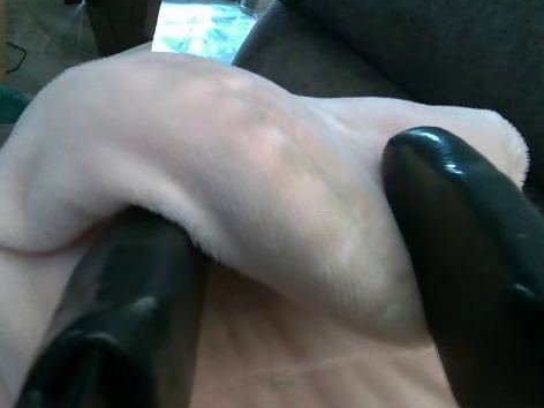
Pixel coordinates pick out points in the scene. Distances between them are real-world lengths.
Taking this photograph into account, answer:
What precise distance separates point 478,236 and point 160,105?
0.049 metres

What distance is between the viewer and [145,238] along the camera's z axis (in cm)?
6.1

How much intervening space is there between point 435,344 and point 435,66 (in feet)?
1.557

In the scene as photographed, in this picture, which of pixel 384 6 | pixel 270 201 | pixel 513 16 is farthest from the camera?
pixel 384 6

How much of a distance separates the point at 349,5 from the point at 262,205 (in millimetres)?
540

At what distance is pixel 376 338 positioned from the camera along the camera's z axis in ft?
0.255

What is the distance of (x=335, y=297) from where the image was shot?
0.227 ft

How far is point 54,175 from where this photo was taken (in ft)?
0.227

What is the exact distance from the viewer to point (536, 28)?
0.436 meters

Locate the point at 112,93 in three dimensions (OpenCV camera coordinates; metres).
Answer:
(-0.025, -0.017, 0.071)

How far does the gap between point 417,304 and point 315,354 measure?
0.129 ft

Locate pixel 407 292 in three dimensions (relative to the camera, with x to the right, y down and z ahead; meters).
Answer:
(0.021, 0.014, 0.077)

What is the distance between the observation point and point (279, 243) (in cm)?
6.4

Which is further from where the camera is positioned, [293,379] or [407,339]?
[293,379]

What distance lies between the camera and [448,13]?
47.4 cm

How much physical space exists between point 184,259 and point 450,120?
0.081m

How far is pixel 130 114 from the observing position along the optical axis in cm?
6.8

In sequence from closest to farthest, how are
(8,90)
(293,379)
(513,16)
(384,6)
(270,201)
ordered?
(270,201) < (293,379) < (513,16) < (384,6) < (8,90)

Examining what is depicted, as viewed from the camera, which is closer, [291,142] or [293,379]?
[291,142]

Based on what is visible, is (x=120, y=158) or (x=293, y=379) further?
(x=293, y=379)

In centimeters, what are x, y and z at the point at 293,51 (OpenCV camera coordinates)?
(2.7, -19.9, 59.7)

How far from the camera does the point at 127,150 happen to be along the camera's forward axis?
0.218 ft
